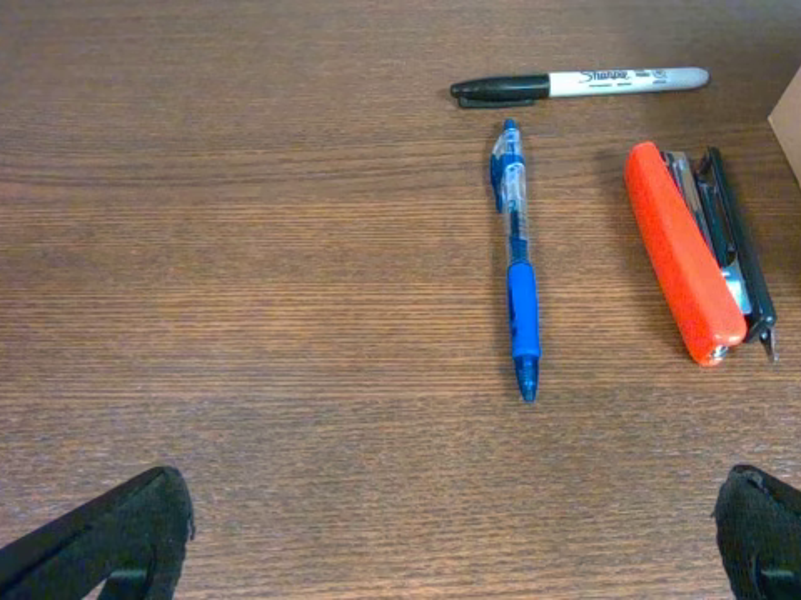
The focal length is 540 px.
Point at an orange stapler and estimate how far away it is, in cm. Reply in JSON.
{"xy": [686, 210], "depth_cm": 22.4}
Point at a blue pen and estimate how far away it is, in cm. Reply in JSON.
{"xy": [509, 164], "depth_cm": 25.2}
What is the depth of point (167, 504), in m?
0.09
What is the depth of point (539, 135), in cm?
27.4
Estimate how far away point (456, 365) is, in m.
0.21
